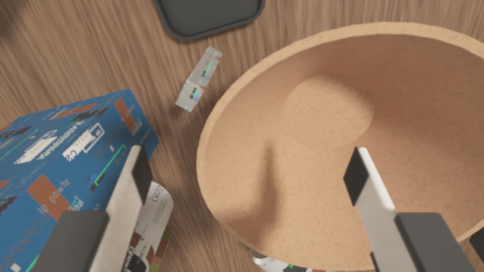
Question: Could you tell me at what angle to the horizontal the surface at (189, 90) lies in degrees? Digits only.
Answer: 0

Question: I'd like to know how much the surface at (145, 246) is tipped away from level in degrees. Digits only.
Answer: 90

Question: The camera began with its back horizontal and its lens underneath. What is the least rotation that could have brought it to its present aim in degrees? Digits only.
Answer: 35

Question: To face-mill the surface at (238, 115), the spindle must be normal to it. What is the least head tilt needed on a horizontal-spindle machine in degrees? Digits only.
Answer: 30

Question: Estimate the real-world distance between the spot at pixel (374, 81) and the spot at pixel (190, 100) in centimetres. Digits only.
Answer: 14

